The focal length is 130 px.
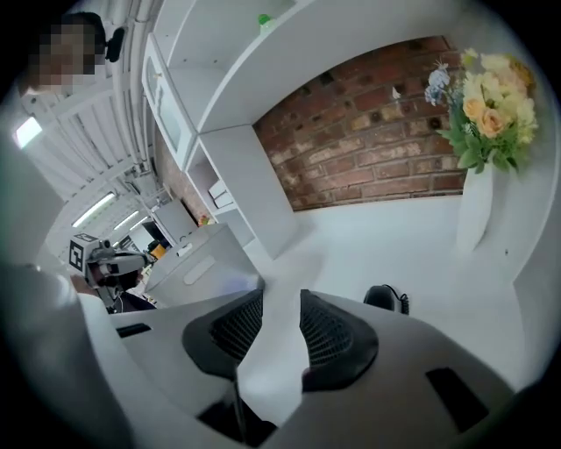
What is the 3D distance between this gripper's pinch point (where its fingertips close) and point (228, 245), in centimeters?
23.0

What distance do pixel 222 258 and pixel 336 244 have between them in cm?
35.3

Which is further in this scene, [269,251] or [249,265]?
[269,251]

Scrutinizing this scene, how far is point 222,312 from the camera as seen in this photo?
2.48 inches

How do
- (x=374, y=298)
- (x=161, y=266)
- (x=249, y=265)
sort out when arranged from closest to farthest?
(x=374, y=298) → (x=249, y=265) → (x=161, y=266)

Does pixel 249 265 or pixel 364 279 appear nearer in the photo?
pixel 364 279

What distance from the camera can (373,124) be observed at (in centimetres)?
29.2

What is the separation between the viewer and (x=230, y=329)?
0.207 ft

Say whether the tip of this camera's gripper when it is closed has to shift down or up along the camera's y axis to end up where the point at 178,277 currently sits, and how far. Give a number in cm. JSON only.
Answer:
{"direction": "down", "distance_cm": 4.8}

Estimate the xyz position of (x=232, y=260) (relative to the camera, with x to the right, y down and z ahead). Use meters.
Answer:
(-0.117, 0.082, 0.312)

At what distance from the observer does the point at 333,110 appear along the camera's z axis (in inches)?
13.03

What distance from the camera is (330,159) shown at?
444 millimetres

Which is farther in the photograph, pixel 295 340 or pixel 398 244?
pixel 398 244

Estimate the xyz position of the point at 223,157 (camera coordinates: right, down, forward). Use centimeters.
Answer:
(-17.8, -21.9, 37.4)

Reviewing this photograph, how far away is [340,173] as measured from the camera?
456 mm

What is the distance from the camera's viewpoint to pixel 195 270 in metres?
0.242

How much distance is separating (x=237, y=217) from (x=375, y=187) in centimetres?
64.1

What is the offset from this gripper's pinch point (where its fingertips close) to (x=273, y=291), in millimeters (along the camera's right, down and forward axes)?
(-12, 143, 270)

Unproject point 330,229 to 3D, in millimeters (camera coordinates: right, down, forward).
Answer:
(202, 11, 511)

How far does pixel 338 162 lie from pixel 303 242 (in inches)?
13.08

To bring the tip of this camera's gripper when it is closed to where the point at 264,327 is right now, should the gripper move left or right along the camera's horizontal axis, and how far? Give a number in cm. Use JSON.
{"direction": "left", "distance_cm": 3.3}

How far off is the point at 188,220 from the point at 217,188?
2213 mm

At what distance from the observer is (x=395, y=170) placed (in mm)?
332

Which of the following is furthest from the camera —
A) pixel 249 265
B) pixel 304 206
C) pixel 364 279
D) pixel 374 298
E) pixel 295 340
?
pixel 304 206

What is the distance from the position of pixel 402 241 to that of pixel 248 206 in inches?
19.13

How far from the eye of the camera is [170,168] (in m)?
1.642

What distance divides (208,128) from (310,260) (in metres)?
0.519
